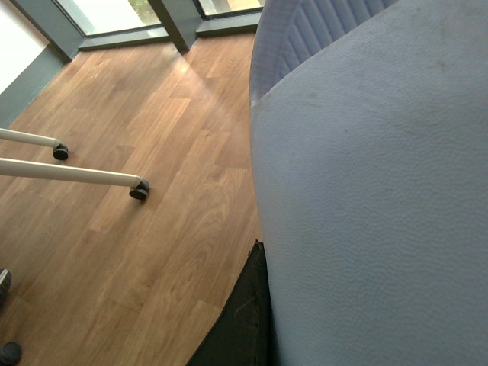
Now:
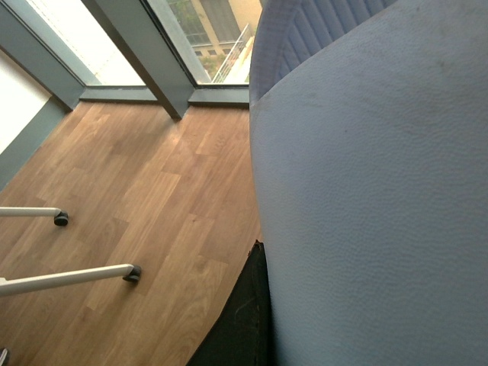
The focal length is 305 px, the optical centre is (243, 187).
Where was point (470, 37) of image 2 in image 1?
moved
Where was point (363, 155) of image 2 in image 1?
moved
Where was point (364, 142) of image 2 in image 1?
moved
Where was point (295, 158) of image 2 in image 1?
moved
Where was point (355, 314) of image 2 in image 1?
moved
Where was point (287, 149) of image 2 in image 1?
moved
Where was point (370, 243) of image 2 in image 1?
moved
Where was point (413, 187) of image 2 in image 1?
moved
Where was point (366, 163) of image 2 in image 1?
moved
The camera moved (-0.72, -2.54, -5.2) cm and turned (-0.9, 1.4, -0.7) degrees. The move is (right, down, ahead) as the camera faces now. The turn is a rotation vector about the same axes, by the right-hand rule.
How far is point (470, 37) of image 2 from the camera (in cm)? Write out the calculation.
In image 1: it moved, so can't triangulate
Depth by eye ≈ 6.0 cm
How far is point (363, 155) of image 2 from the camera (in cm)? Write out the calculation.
In image 1: it moved, so can't triangulate
Depth by eye ≈ 6.2 cm
